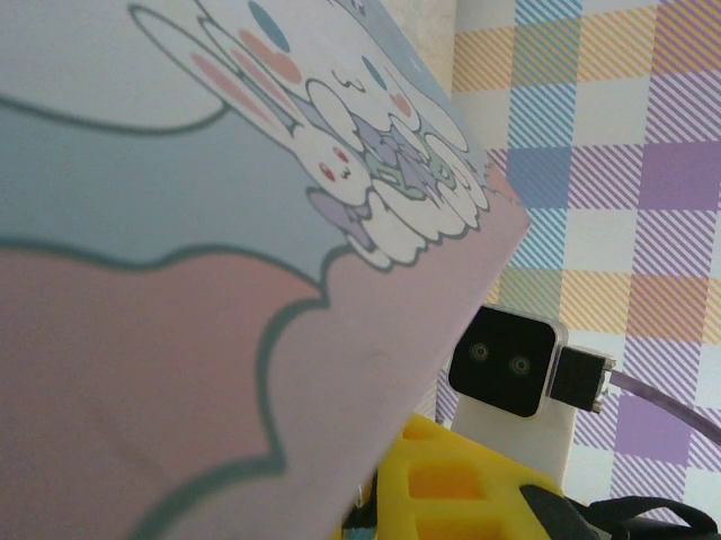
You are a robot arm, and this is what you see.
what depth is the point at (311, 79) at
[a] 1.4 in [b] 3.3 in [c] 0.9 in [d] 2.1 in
b
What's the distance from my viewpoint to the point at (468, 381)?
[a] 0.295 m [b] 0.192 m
b
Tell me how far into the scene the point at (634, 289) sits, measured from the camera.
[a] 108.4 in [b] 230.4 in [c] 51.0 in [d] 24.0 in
d
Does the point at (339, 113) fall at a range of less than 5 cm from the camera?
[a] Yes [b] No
b
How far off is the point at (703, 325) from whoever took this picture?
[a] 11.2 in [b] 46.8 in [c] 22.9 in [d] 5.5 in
c
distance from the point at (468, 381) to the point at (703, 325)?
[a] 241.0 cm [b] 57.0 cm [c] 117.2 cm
b
